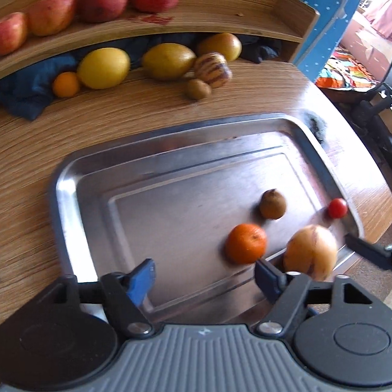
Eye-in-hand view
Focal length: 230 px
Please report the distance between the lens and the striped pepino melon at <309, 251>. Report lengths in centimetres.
Roughly 15.1 centimetres.
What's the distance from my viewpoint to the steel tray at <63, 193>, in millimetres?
Close to 169 millimetres.
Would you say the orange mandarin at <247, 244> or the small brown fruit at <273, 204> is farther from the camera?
the small brown fruit
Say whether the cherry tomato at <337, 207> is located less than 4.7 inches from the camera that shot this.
No
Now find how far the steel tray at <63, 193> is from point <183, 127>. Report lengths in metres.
About 0.129 metres apart.
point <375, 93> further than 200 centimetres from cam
No
